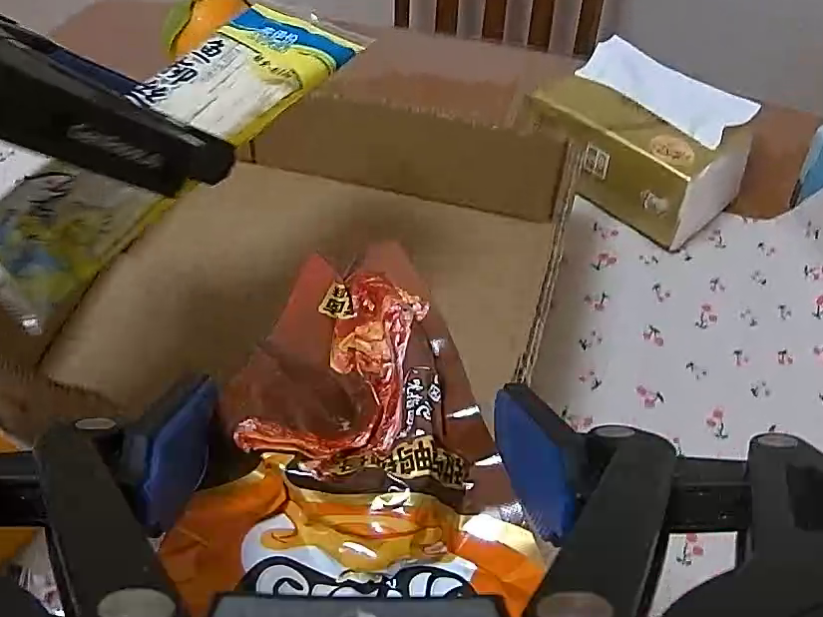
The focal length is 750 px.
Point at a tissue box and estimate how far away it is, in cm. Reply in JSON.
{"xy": [645, 174], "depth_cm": 43.4}
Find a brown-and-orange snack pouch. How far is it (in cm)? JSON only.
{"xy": [380, 489], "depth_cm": 12.3}
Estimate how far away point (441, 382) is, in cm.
13.8
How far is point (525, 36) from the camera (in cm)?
123.3
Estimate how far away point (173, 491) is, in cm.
10.2
